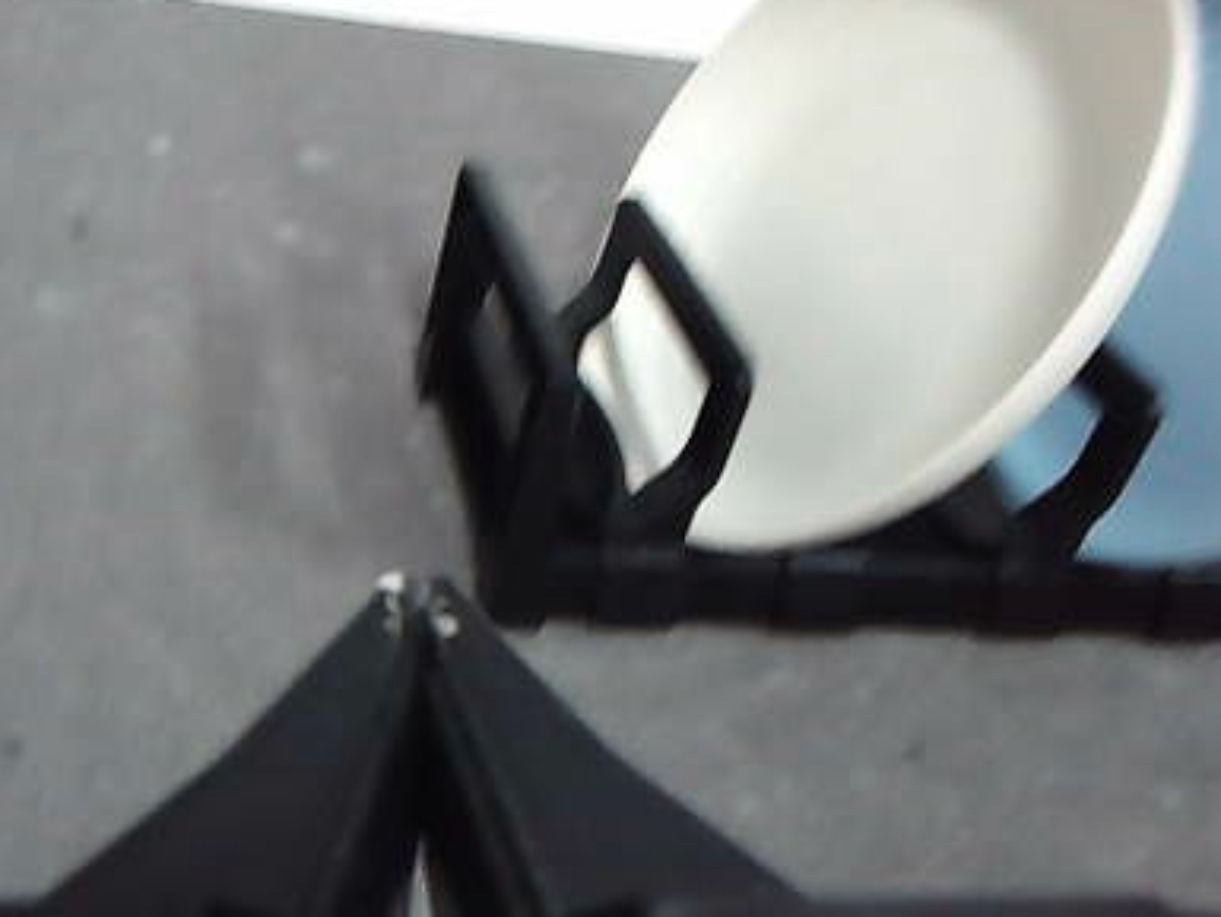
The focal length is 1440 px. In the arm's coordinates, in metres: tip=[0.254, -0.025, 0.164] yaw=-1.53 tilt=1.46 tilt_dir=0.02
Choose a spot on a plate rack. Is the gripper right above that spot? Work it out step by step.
Plate rack: at (569, 410)
Spot straight below the gripper: below the picture
Error right in the picture ≈ 0.052 m
Error up in the picture ≈ 0.192 m
Picture right, in the arm's axes = (cos(yaw), sin(yaw)) = (cos(-1.53), sin(-1.53)) = (0.041, -0.999)
Picture up, in the arm's axes = (-sin(yaw), cos(yaw)) = (0.999, 0.041)
Move = error right × picture right + error up × picture up = 0.052 × (0.041, -0.999) + 0.192 × (0.999, 0.041) = (0.194, -0.044) m
Target = tip + move = (0.254, -0.025) + (0.194, -0.044) = (0.448, -0.069) m
Distance to move = √(0.194² + (-0.044)²) = 0.199 m
Lined up (within 0.02 m)? 0.199 ≥ 0.02, so no
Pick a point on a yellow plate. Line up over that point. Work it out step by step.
Yellow plate: at (918, 191)
Spot straight below the gripper: below the picture
Error right in the picture ≈ 0.149 m
Error up in the picture ≈ 0.268 m
Picture right, in the arm's axes = (cos(yaw), sin(yaw)) = (cos(-1.53), sin(-1.53)) = (0.041, -0.999)
Picture up, in the arm's axes = (-sin(yaw), cos(yaw)) = (0.999, 0.041)
Move = error right × picture right + error up × picture up = 0.149 × (0.041, -0.999) + 0.268 × (0.999, 0.041) = (0.274, -0.138) m
Target = tip + move = (0.254, -0.025) + (0.274, -0.138) = (0.528, -0.163) m
Distance to move = √(0.274² + (-0.138)²) = 0.307 m
Lined up before moving (within 0.02 m)? 0.307 ≥ 0.02, so no
